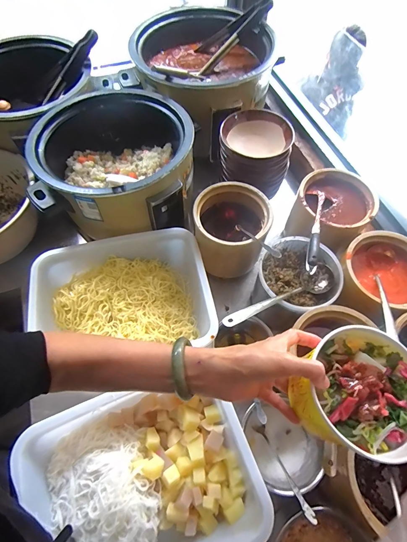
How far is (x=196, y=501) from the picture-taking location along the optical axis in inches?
18.10

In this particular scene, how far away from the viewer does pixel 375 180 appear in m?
2.330

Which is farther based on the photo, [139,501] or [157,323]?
[157,323]

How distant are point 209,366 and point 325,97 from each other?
6.027 feet

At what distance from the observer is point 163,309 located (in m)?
0.622

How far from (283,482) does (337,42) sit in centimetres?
190.5

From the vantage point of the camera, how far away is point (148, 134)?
2.601 feet

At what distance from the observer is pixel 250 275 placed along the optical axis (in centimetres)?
70.6

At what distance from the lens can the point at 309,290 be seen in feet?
1.910

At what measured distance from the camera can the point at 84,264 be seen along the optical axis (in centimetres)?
64.3

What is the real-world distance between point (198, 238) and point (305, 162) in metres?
0.447

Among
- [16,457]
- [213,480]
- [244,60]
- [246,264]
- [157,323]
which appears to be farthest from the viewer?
[244,60]

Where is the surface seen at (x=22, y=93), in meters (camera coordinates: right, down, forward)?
(-0.511, -0.501, 0.829)

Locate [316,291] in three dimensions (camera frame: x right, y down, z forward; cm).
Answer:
(22.3, 4.1, 58.0)

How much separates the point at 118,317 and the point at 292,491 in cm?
41.9

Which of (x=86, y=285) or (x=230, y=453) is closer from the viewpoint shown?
(x=230, y=453)

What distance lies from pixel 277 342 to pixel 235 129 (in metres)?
0.559

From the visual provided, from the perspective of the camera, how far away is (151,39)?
83.9cm

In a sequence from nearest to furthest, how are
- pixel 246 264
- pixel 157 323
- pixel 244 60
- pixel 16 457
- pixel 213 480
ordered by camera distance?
pixel 16 457 < pixel 213 480 < pixel 157 323 < pixel 246 264 < pixel 244 60

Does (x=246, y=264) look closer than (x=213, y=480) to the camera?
No

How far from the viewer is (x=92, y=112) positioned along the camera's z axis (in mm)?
696

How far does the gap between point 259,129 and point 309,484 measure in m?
0.700

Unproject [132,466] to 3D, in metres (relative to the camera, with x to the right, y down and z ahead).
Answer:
(-0.116, 0.321, 0.482)
